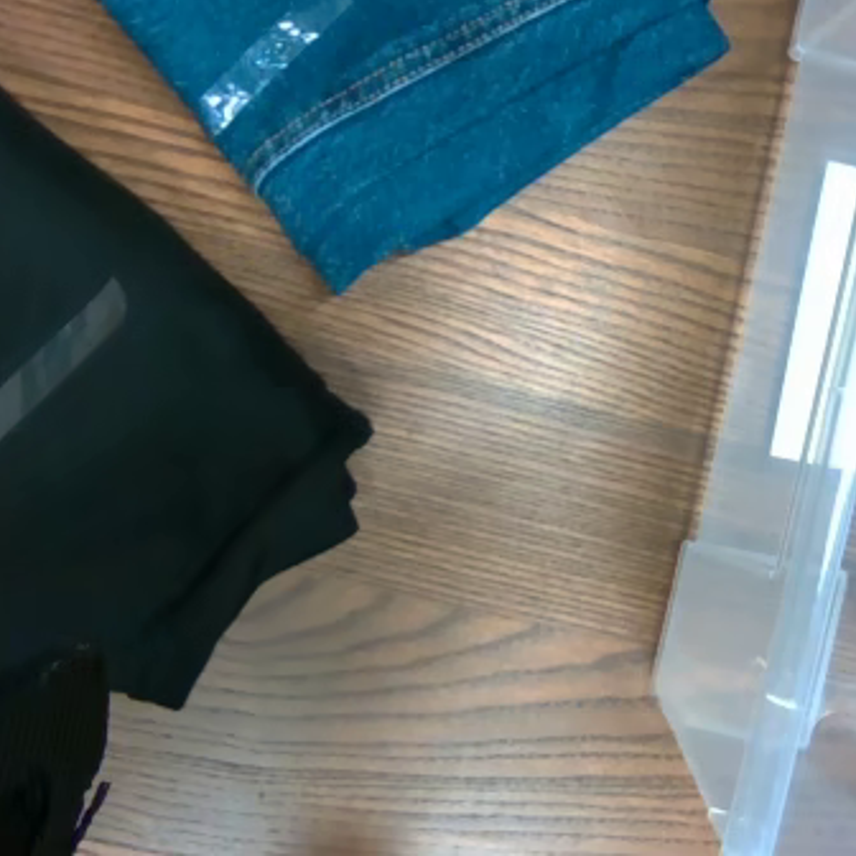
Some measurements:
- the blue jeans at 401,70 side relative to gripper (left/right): Left.
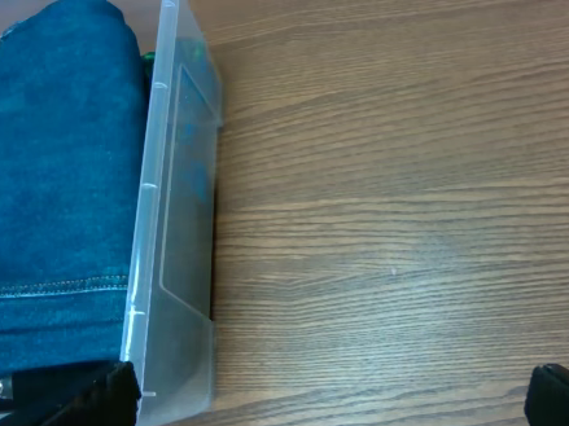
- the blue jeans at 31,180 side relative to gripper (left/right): Left.
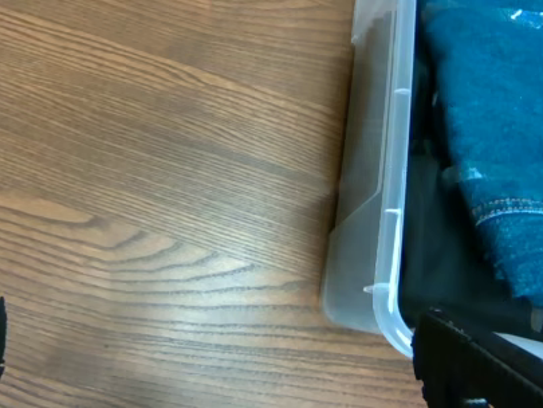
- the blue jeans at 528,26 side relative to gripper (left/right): Right.
